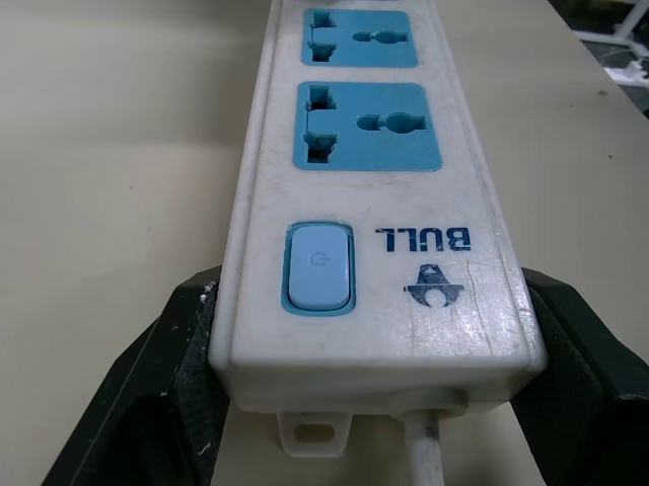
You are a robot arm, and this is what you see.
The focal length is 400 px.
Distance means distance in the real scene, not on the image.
Measure the straight-line distance from point (557, 354) to point (325, 429). Answer: approximately 4.5 cm
distance camera point (325, 429) Answer: approximately 8.0 cm
Point (557, 354) is how far from the camera? Answer: approximately 6.5 cm
How far is point (255, 266) away from point (354, 109)? Answer: approximately 5.1 cm
Pick the farther one: point (354, 109) or point (176, 165). Answer: point (176, 165)
How far does point (355, 409) lie from the point of view of this shot? Answer: approximately 7.3 cm
What's the depth to point (425, 454)? Answer: approximately 6.7 cm
Quick one: depth of point (255, 266)? Answer: approximately 7.2 cm
